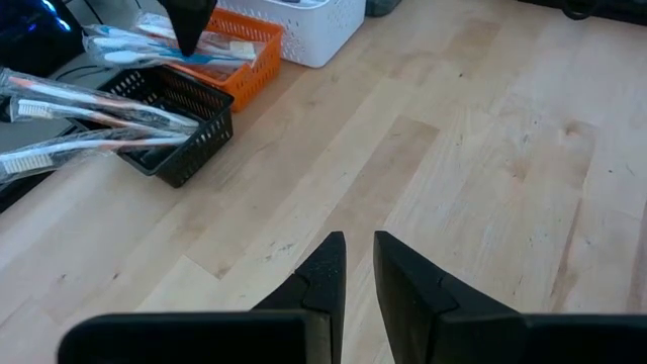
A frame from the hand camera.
In this photo, the way the toothbrush at x=55, y=91 must go, left or right, to reach the black bin at x=158, y=86 is right.
Horizontal move in the image needed to bring the toothbrush at x=55, y=91 to the orange bin at x=246, y=82: right.
The vertical direction in the image that takes the gripper toward the toothbrush at x=55, y=91 is up.
